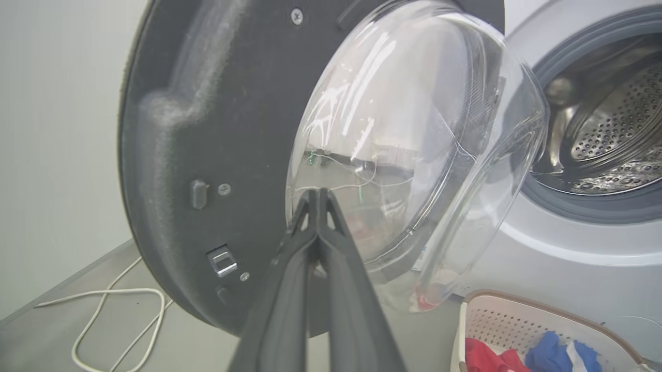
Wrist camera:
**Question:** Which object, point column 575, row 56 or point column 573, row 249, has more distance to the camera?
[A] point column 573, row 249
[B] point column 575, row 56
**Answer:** A

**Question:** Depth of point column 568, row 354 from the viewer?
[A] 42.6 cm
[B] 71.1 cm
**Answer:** A

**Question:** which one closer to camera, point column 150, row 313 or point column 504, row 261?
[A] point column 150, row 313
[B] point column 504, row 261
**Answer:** B

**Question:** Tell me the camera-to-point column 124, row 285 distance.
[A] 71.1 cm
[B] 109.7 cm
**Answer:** A

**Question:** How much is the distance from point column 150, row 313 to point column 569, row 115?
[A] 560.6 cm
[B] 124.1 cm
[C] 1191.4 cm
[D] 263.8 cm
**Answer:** B

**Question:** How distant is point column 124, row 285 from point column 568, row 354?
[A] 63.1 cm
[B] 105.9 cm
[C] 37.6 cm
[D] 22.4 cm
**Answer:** B

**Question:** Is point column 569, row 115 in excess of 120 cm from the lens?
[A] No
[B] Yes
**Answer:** A

